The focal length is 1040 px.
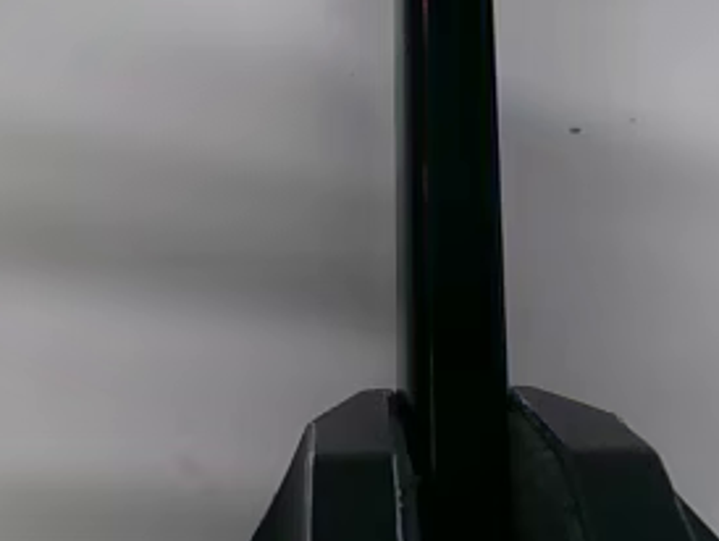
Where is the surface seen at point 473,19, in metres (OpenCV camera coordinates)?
(0.011, -0.024, 0.105)

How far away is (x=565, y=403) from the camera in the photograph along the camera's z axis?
0.295 ft

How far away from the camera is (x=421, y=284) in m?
0.10

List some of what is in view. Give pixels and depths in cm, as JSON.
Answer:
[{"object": "marker", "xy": [452, 135], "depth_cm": 10.0}]

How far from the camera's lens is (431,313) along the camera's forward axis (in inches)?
3.72

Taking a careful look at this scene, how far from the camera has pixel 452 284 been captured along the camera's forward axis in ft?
0.31

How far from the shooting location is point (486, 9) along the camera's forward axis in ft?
0.35

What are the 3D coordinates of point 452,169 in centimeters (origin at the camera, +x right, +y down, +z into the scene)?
(0.9, -0.9, 9.9)

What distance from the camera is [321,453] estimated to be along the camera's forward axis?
7.8cm

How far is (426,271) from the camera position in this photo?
0.10 metres

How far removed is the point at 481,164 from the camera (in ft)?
0.33
